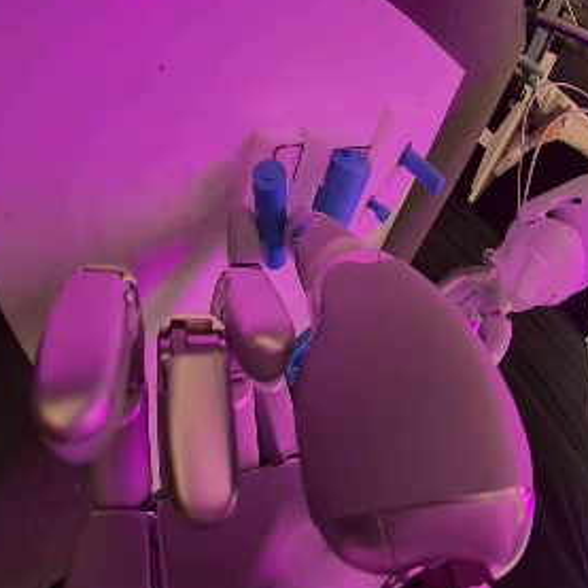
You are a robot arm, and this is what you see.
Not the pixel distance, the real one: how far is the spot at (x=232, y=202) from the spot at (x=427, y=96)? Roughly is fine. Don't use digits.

twenty centimetres

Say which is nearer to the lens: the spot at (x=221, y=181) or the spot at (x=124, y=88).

the spot at (x=124, y=88)

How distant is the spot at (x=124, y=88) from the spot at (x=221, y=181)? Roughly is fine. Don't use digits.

six centimetres

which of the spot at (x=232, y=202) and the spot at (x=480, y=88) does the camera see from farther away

the spot at (x=480, y=88)

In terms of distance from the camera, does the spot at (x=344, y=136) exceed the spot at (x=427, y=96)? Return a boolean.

false

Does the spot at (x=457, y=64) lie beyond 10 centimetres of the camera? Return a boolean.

true

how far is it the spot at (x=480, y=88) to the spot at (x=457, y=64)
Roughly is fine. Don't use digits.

eighteen centimetres

